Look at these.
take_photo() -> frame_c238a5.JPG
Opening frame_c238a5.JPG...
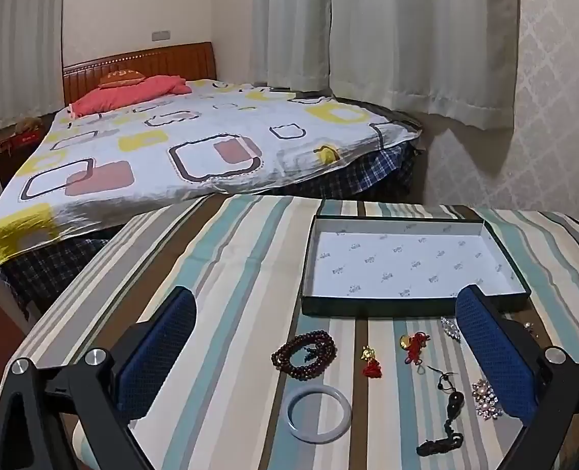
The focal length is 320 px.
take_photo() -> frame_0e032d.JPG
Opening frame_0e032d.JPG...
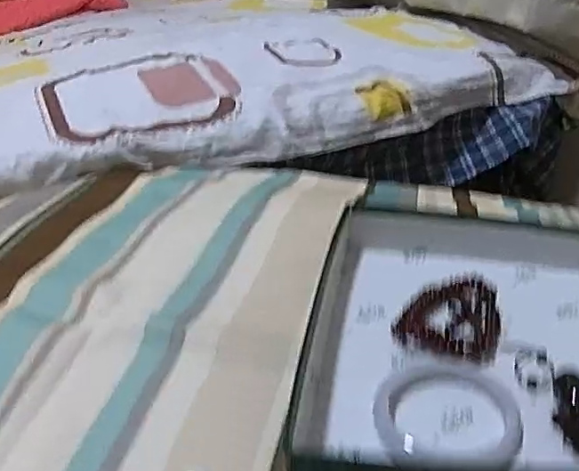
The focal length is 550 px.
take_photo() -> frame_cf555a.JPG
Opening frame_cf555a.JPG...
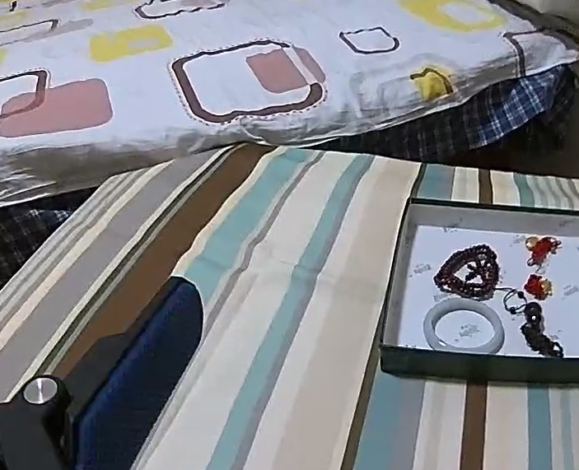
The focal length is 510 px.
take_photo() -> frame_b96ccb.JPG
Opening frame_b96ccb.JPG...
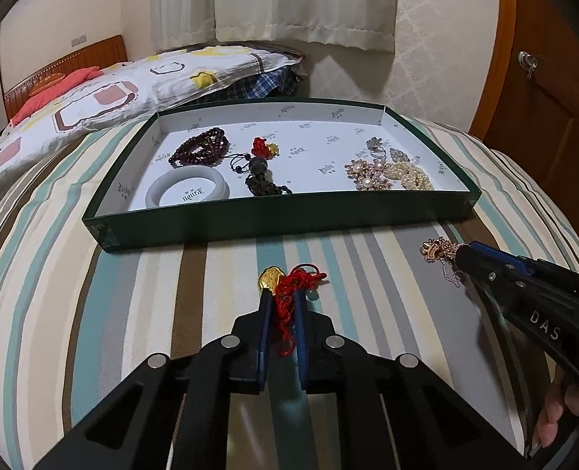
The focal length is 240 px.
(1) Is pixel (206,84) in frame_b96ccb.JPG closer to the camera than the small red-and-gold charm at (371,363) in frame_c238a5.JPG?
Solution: no
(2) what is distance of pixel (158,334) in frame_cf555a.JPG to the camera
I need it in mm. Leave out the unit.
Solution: 102
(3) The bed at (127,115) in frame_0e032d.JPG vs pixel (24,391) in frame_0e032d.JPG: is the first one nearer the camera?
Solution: no
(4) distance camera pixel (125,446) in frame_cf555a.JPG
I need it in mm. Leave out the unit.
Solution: 87
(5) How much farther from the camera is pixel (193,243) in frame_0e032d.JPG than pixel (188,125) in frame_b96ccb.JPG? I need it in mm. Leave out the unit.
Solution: 117
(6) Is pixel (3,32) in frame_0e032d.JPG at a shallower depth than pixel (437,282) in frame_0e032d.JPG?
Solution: no
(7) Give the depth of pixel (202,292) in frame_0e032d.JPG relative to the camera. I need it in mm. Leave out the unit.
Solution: 337
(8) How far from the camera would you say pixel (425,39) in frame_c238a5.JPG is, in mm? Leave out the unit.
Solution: 888
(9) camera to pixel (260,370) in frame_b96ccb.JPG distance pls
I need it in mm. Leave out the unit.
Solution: 67
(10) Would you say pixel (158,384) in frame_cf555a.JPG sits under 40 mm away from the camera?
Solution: no
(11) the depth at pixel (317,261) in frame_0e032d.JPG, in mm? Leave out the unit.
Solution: 366
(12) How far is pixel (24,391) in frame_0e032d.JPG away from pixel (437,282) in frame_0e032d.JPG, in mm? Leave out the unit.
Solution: 258
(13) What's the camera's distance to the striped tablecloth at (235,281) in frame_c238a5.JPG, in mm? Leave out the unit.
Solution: 474
